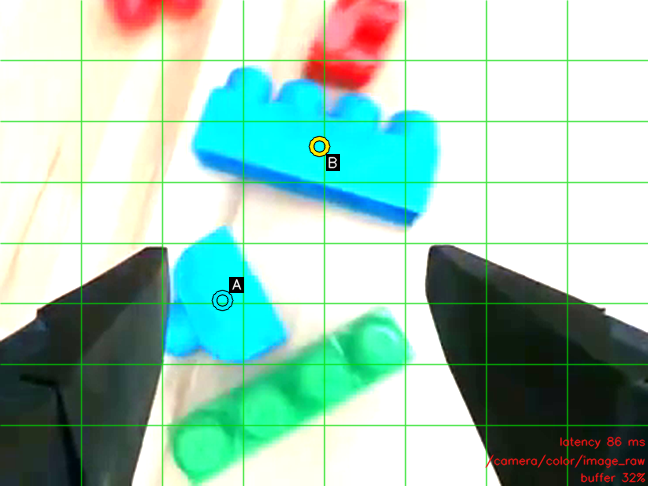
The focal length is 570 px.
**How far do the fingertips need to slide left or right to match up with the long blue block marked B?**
1.0 inches to the right.

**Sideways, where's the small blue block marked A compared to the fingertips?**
1.0 inches to the left.

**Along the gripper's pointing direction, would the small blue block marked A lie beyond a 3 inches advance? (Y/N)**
Y.

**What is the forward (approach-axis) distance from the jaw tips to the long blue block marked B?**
7.5 inches.

